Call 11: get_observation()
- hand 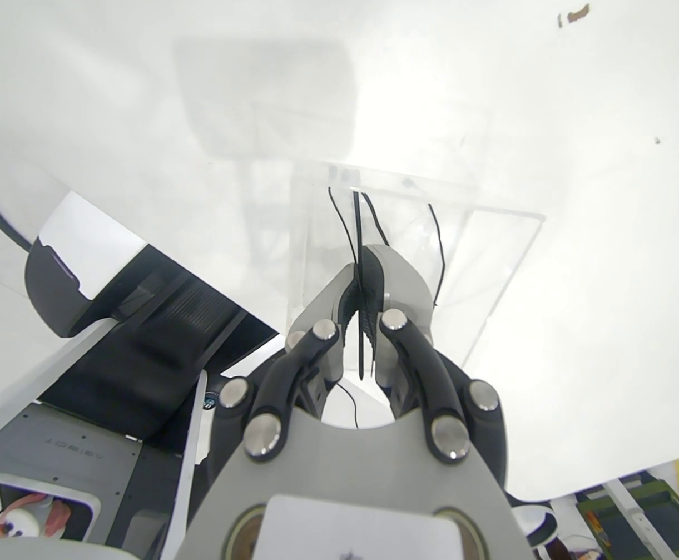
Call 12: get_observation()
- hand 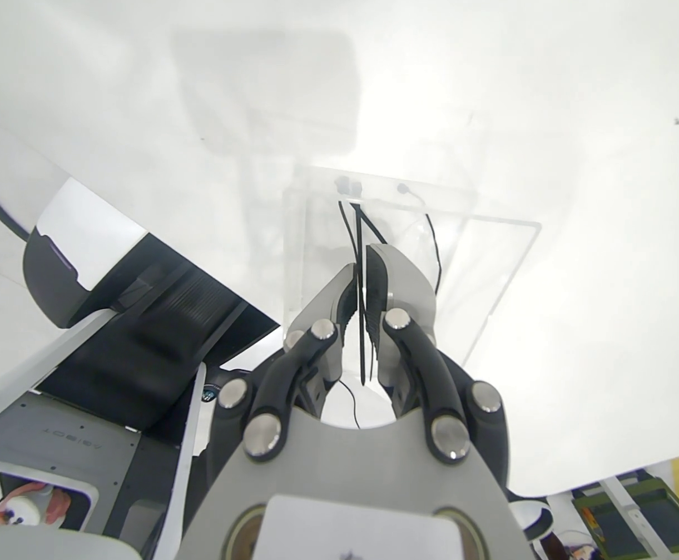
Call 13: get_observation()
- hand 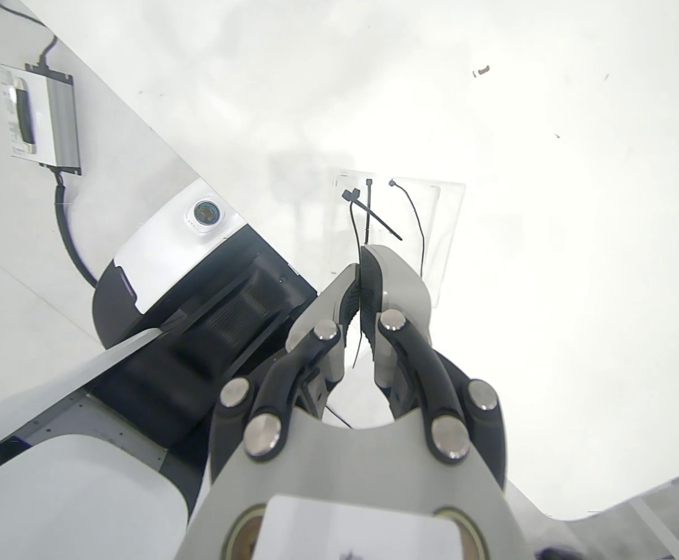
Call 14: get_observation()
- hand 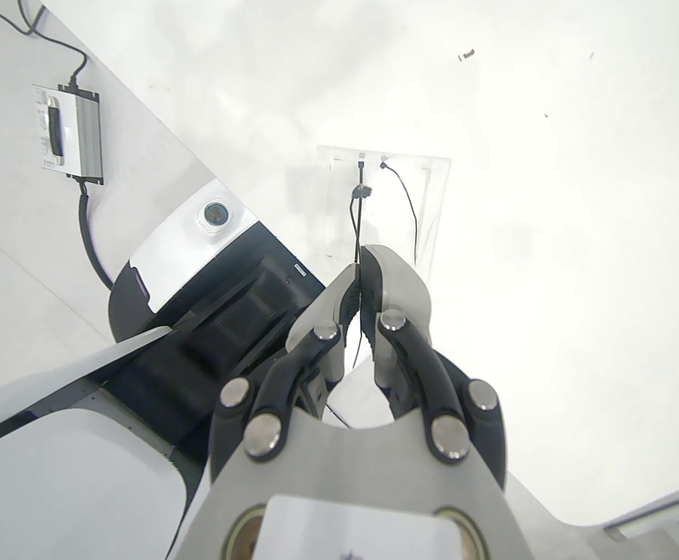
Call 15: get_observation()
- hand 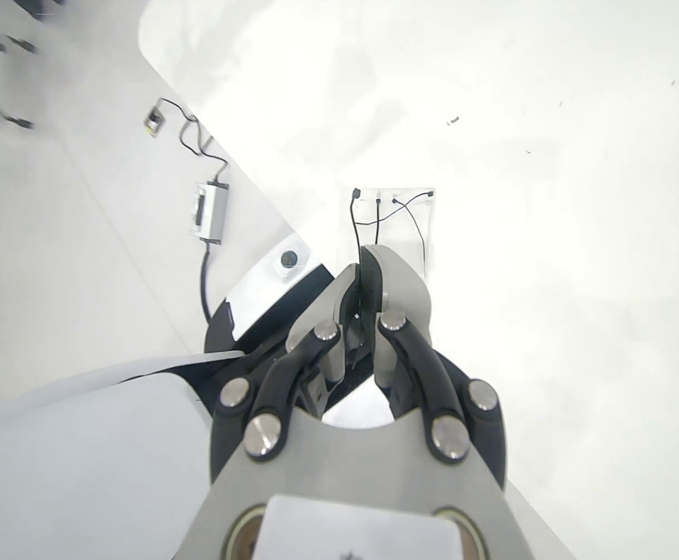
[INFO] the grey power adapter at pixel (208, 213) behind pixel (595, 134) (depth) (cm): 97.2
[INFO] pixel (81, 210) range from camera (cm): 162.0
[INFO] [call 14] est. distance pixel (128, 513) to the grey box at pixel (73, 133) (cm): 111.5
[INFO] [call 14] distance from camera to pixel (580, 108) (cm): 16.5
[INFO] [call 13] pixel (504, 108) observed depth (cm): 16.5
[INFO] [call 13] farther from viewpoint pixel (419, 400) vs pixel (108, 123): pixel (108, 123)
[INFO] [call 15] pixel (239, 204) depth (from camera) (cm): 119.5
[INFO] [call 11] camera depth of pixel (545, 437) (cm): 26.2
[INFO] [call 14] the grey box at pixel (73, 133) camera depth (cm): 82.0
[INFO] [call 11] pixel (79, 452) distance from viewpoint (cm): 42.6
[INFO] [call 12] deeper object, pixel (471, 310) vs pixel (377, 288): pixel (471, 310)
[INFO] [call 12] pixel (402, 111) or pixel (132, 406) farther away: pixel (132, 406)
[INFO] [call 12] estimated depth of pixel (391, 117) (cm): 10.1
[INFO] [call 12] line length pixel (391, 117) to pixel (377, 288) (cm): 7.5
